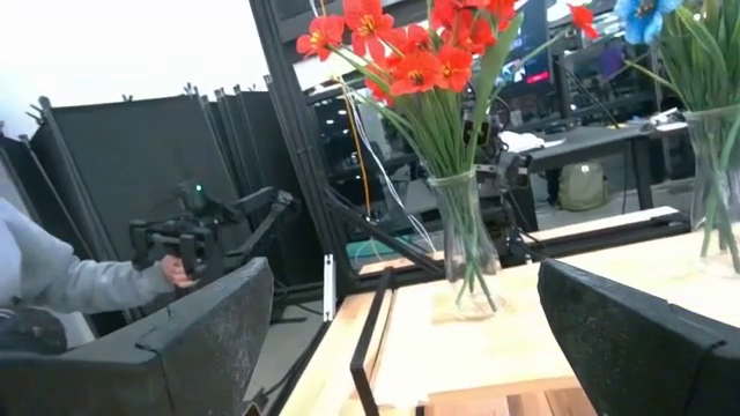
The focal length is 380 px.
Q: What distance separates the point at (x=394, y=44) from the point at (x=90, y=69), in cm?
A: About 250.4 centimetres
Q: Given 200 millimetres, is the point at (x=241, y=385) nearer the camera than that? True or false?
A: True
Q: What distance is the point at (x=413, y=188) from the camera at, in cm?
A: About 161.5 centimetres
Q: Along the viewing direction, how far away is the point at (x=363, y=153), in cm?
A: About 361.4 centimetres
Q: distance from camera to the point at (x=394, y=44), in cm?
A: About 24.6 centimetres
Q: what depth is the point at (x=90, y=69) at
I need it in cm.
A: About 204.8 centimetres
